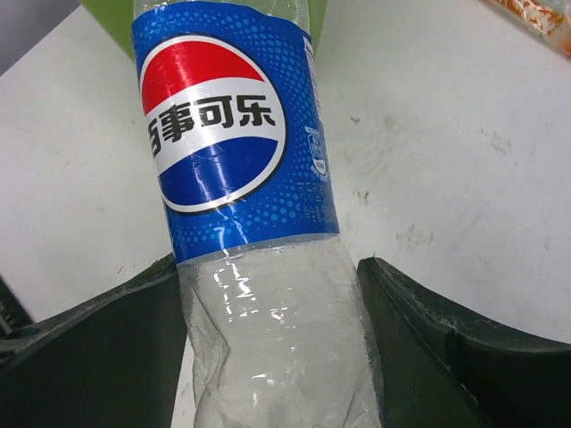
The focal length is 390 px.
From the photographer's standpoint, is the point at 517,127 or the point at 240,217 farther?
the point at 517,127

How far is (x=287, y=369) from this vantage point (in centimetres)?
10.3

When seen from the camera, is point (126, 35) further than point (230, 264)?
Yes

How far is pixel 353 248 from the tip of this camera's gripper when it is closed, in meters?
0.270

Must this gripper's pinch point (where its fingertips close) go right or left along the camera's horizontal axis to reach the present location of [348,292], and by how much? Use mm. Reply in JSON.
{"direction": "right", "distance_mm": 22}

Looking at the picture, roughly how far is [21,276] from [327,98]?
42.3 centimetres

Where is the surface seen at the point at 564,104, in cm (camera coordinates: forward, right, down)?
(42.2, 30.8, -12.0)

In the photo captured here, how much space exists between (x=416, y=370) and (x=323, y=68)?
45.0 centimetres

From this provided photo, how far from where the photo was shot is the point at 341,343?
4.28 inches

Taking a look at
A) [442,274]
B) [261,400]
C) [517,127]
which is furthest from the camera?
[517,127]

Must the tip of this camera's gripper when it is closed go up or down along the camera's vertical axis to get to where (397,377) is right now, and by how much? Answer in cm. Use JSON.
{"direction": "down", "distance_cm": 2.5}

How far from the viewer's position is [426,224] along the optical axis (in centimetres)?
40.5

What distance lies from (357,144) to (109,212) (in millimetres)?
305

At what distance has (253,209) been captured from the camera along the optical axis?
0.106 m

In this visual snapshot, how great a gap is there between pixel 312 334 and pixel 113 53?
0.562 m

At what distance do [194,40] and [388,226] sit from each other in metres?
0.334

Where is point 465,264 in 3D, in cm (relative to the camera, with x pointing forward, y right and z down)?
(38.7, 18.1, 5.1)

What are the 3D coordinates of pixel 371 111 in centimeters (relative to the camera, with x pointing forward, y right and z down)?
(45.3, 10.1, -12.0)

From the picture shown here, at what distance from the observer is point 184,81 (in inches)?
4.35

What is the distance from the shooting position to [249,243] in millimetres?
105

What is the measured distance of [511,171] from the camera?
0.409 metres

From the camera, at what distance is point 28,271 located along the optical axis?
45.6 cm

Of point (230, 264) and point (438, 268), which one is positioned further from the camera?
point (438, 268)

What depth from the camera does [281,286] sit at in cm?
10.6

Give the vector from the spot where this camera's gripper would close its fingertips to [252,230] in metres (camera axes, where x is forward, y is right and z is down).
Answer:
(-0.044, -0.006, -0.014)

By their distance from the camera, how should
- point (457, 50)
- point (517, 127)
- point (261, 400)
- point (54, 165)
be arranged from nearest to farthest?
1. point (261, 400)
2. point (517, 127)
3. point (457, 50)
4. point (54, 165)

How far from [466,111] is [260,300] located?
418 millimetres
